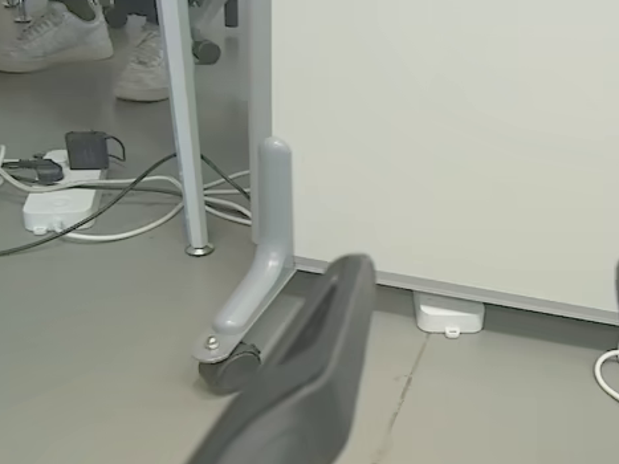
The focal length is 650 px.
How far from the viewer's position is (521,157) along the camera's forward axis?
0.73 m

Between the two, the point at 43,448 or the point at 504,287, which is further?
the point at 504,287

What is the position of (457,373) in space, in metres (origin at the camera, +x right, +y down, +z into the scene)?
(0.184, 0.181, 0.818)

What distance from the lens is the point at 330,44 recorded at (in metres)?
0.76

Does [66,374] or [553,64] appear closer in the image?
[553,64]

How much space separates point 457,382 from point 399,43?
41.5 cm

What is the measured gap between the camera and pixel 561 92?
681 mm

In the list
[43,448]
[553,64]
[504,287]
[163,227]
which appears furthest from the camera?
[163,227]

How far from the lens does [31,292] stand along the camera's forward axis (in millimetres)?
997

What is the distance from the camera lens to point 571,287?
2.586 feet

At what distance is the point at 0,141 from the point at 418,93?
103.9 cm

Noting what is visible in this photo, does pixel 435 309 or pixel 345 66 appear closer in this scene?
pixel 345 66

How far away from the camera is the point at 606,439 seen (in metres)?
0.70

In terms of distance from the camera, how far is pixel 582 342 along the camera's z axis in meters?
0.85

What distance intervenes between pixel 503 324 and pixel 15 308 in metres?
0.63

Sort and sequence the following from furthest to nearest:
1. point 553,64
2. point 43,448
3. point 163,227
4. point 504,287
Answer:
point 163,227 > point 504,287 > point 43,448 > point 553,64

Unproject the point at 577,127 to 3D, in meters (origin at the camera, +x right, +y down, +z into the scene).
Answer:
(0.297, -0.121, 0.692)

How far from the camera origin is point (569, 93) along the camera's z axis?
677 millimetres

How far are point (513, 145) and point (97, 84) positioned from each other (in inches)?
52.40

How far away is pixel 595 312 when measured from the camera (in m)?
0.79

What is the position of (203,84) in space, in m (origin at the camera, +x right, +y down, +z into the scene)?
(-0.261, -0.387, 1.849)

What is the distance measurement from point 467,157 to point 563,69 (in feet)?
0.51

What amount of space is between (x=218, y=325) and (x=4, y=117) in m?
1.03
